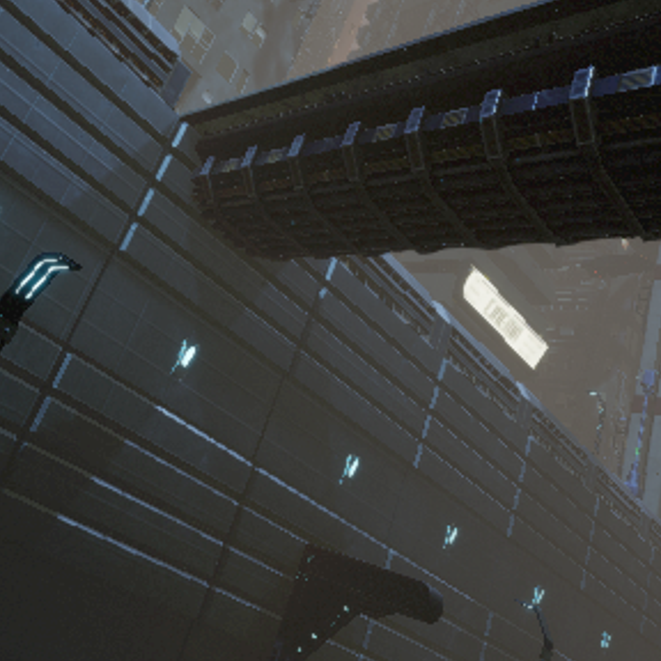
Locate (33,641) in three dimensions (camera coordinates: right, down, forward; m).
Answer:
(-5.76, 5.92, 14.09)

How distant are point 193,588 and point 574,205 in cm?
1129

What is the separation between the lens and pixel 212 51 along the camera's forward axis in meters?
35.0

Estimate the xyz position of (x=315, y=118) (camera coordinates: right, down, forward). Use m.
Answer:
(-0.33, -4.15, 14.08)

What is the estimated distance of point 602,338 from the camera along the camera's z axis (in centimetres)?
6544

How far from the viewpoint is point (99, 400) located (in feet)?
48.4

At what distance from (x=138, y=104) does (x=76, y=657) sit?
1147 cm

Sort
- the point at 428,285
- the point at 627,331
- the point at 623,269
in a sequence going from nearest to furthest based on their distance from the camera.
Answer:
the point at 428,285 < the point at 623,269 < the point at 627,331

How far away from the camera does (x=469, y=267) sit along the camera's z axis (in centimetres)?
4718

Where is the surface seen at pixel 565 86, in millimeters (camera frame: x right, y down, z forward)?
(3278, -3570, 11043)

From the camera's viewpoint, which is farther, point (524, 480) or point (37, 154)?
point (524, 480)

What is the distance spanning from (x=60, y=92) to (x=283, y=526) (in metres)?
11.9

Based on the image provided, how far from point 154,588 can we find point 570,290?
59.0m

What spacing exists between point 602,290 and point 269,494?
53507mm

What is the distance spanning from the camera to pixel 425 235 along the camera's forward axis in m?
14.5

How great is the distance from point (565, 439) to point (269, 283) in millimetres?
17616

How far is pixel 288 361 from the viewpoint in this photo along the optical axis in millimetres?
19003

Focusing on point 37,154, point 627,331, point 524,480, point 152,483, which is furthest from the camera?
point 627,331

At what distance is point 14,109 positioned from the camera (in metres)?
13.0

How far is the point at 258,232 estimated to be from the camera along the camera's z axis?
16405 mm

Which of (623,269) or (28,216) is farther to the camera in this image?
(623,269)

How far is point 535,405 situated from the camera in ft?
99.1

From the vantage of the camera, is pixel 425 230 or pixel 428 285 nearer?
pixel 425 230
